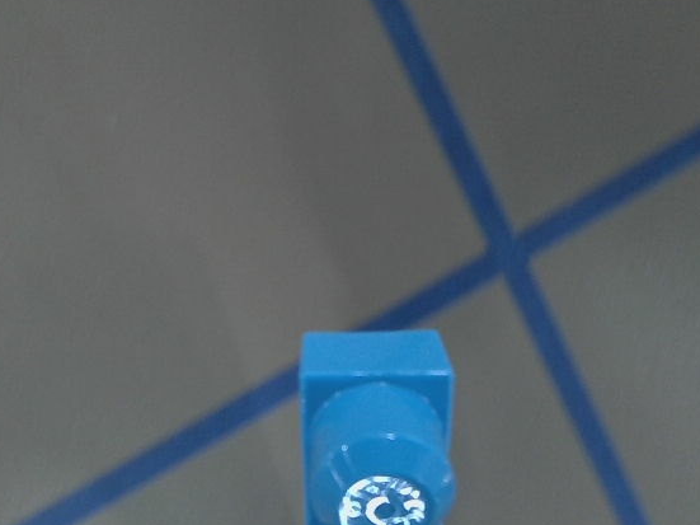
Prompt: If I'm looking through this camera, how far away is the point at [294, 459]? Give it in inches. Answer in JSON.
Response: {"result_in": 8}

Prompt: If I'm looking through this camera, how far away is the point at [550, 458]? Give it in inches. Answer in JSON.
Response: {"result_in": 9}

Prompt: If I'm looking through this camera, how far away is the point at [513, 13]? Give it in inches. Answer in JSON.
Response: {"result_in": 9}

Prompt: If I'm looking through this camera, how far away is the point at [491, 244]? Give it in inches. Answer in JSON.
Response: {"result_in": 9}

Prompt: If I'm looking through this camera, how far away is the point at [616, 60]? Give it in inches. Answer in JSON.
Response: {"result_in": 9}

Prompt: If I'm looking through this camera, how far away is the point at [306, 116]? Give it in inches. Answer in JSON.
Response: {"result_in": 8}

